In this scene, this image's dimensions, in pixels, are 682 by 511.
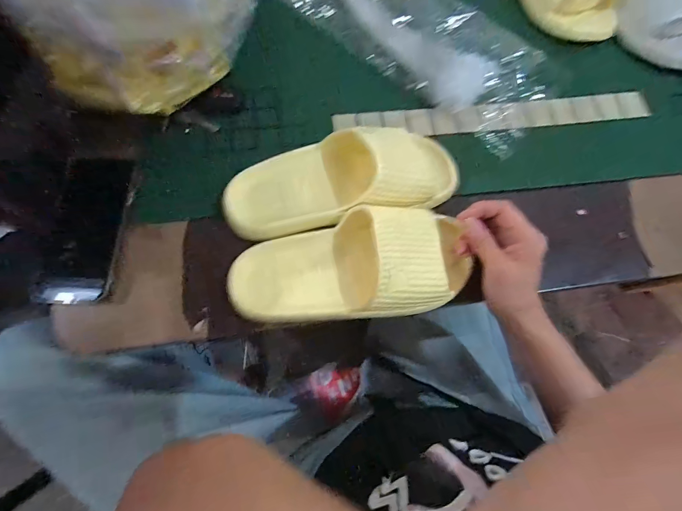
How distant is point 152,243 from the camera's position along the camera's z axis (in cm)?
34.3

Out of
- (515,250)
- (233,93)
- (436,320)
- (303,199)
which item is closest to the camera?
(515,250)

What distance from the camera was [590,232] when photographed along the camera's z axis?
0.38 metres

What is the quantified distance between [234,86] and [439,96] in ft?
0.82

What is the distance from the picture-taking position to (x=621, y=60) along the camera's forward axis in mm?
456

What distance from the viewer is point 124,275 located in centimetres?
33.5

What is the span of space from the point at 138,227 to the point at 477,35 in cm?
46.6

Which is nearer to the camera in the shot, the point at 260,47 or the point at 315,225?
the point at 315,225

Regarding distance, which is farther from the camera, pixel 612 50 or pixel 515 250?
pixel 612 50

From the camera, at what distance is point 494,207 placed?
299mm

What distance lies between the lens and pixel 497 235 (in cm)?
31.0

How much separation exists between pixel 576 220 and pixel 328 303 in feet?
1.00

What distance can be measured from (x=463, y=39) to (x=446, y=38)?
0.02m

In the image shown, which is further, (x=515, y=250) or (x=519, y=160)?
(x=519, y=160)

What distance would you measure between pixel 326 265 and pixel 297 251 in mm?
33

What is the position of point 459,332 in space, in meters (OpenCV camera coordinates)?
(0.152, 0.099, 0.425)

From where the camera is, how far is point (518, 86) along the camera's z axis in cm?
40.6

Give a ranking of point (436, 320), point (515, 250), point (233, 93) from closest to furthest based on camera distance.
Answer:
point (515, 250) → point (233, 93) → point (436, 320)

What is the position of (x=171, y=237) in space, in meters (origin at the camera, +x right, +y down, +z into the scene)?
(-0.179, -0.018, 0.347)

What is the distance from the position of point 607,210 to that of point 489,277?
193 millimetres

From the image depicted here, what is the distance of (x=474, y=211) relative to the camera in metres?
0.31

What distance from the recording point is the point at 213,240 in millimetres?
364

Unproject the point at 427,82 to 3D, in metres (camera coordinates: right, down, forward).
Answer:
(0.107, -0.215, 0.411)
